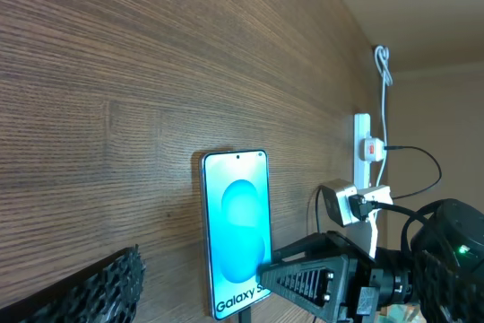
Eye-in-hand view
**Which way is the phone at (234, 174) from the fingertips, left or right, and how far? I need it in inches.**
Left 1.8 inches

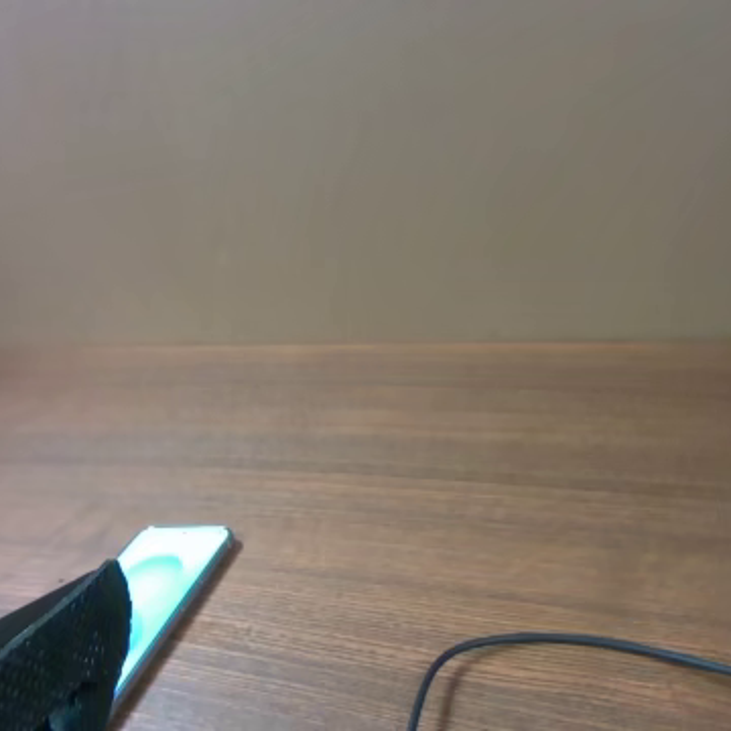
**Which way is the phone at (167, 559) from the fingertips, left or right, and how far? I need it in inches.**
Left 6.7 inches

